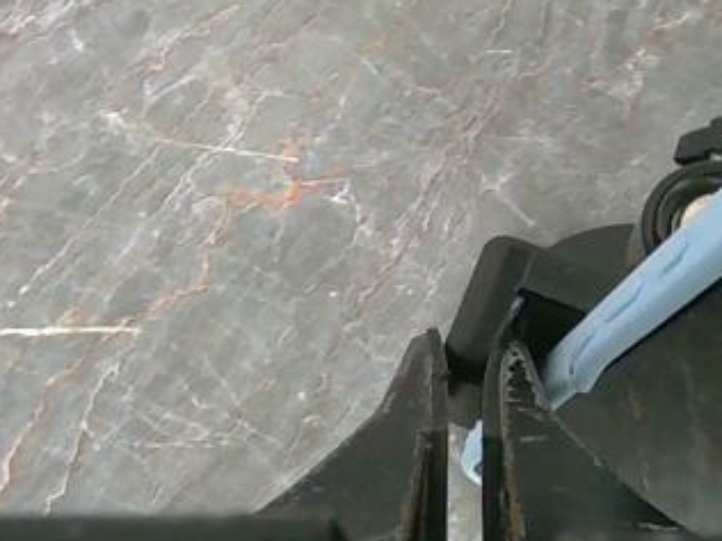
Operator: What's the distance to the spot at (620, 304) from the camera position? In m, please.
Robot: 0.112 metres
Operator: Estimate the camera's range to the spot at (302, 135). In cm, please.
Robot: 36.4 centimetres
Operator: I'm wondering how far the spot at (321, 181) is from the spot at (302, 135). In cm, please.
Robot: 2.1 centimetres
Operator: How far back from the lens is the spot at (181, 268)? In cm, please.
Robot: 35.8 centimetres
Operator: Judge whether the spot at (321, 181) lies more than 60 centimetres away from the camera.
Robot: Nope
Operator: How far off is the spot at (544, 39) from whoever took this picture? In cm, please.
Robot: 35.7 centimetres
